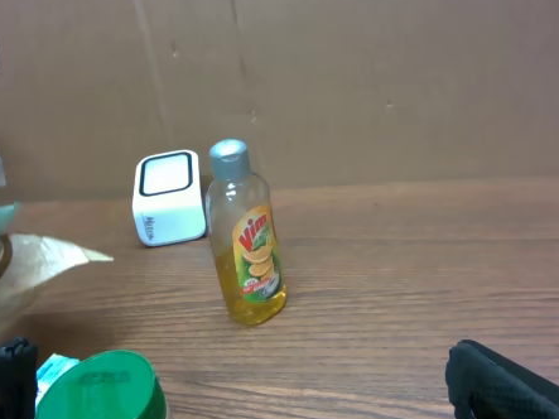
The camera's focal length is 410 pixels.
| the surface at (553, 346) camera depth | 0.313 m |
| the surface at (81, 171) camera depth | 0.701 m |
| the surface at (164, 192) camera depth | 0.519 m |
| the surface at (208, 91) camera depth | 0.596 m |
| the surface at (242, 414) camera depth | 0.290 m |
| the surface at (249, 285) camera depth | 0.353 m |
